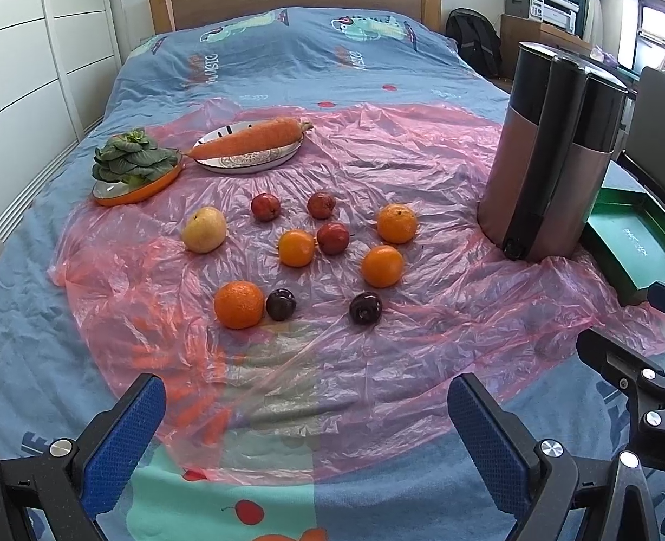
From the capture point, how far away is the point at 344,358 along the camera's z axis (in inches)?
10.18

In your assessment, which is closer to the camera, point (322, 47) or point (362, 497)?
point (362, 497)

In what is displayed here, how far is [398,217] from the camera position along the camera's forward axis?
1.141ft

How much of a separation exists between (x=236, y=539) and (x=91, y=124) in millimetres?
1630

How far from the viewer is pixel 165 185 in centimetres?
46.1

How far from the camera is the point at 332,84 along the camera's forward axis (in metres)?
0.842

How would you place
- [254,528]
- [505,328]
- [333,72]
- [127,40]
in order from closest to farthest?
[254,528], [505,328], [333,72], [127,40]

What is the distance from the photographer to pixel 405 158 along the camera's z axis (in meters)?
0.475

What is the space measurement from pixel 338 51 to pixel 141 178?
929 mm

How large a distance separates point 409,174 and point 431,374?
11.25 inches

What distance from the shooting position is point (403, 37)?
3.715ft

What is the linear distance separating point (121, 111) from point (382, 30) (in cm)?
106.2

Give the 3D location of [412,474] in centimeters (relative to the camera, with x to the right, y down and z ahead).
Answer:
(5.8, 13.8, 19.2)

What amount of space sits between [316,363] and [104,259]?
0.891ft

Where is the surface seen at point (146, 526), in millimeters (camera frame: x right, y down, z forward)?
(-128, 183, 156)

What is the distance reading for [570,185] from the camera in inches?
10.66

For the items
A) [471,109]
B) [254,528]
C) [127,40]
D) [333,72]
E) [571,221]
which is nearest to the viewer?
[254,528]

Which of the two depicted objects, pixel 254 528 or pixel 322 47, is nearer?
pixel 254 528

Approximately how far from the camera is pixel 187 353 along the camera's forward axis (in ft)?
0.843

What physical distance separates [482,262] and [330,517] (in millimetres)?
279

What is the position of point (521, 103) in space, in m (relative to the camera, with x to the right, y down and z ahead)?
(0.196, -0.170, 0.270)

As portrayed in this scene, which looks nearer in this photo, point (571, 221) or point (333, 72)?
point (571, 221)

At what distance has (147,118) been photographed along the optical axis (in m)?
0.739
